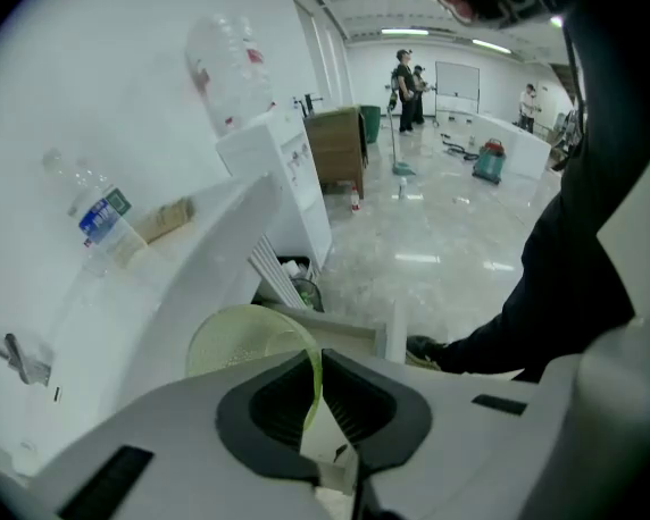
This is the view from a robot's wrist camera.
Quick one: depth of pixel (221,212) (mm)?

137

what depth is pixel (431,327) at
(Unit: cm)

74.9

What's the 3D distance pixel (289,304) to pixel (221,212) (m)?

0.257

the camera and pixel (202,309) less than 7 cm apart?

No

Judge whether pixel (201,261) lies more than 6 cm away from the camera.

Yes

